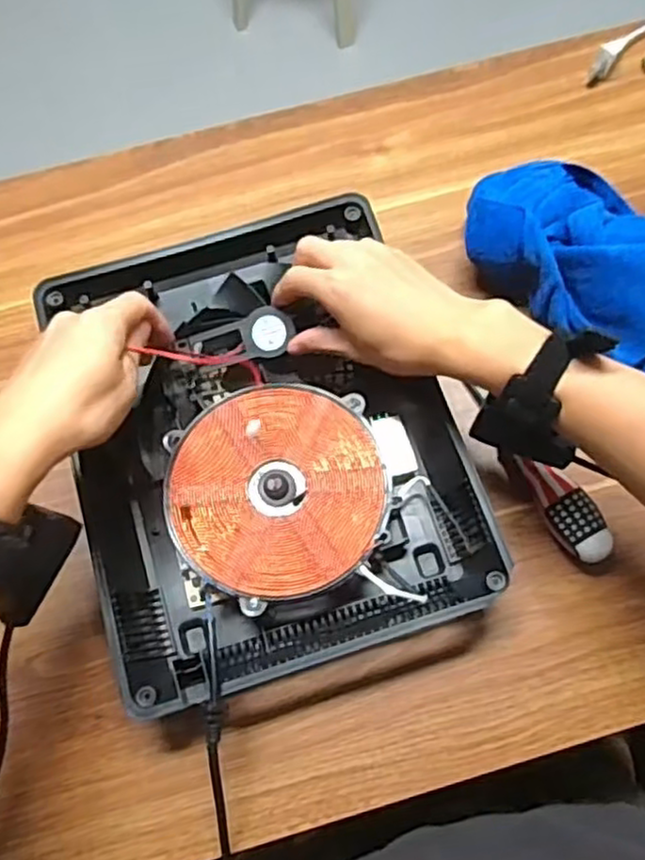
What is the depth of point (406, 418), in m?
0.50
